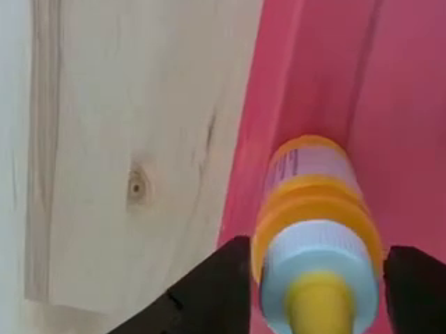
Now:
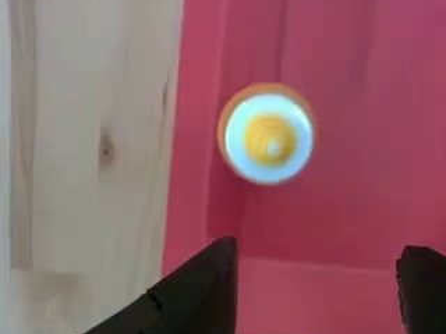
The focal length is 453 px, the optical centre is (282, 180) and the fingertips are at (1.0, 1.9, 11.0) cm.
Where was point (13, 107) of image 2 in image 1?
[31, 127]
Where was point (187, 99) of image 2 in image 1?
[247, 132]
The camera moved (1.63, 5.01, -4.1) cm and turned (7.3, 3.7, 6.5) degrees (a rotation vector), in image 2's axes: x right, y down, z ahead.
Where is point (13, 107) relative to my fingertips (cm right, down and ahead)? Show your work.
Same point in image 1: (31, 127)
Lens distortion: small
Without the rotation = (31, 127) rotated by (-7.3, -3.7, -6.5) degrees = (-9, 215)
Disparity in y = 215 - 107 = 108 px
Pixels from centre = 215 - 180 = 35 px
Depth = (focal length * move down - pixels from centre * move ahead) / disparity = (453 * 5.01 - 35 * (-4.1)) / 108 = (2269.53 - (-143.5)) / 108 = 2413.03 / 108 = 22.3 cm
Right of the camera ~ -13.4 cm
Down from the camera ~ -3.6 cm
From the fingertips = (right, down, depth) - fingertips = (-13.4, -3.6, 22.3) - (1.0, 1.9, 11.0) = (-14.4, -5.5, 11.3) cm
If I closed now, would that point be between the fingertips? no
